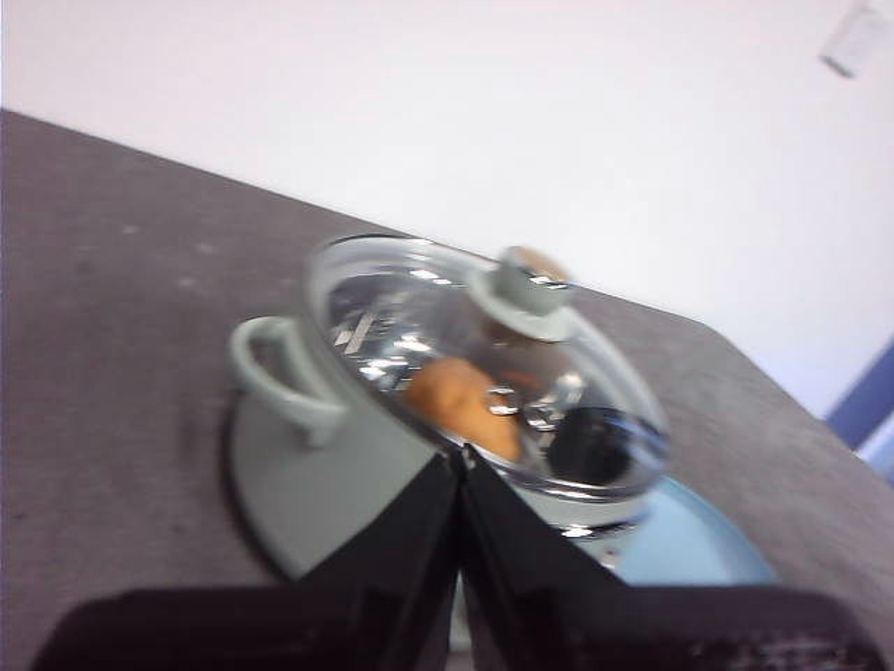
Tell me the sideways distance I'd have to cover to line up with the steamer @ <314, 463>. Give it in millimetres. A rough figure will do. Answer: left by 67
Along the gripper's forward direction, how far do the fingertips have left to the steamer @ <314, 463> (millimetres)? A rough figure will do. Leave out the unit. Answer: 145
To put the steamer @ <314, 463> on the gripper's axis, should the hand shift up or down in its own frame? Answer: down
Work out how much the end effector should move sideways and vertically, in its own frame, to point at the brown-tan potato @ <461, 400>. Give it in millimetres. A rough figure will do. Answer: right by 3, down by 103
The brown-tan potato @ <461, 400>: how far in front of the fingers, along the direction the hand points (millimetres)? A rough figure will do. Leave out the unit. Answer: 238
